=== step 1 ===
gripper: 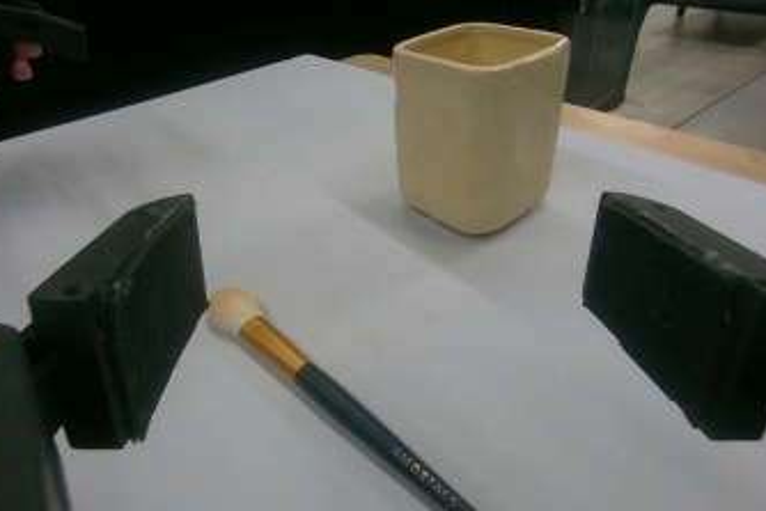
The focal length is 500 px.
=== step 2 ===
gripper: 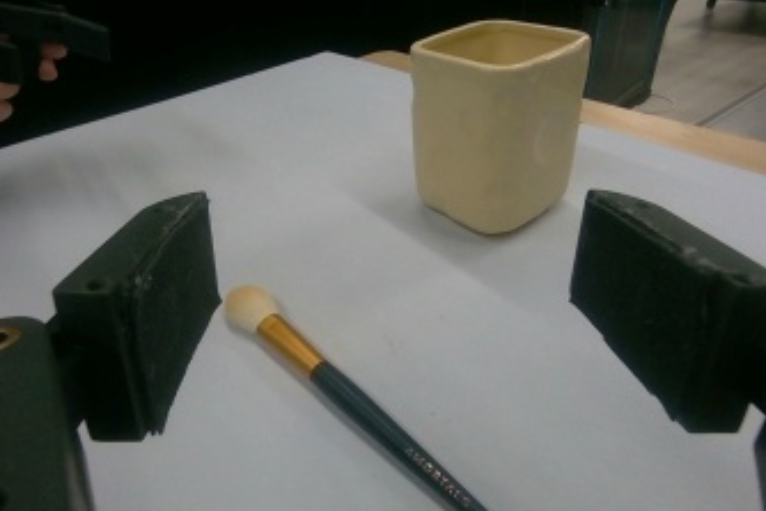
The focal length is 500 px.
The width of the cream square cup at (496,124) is 0.097 m.
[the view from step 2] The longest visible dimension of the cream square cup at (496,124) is 0.140 m.
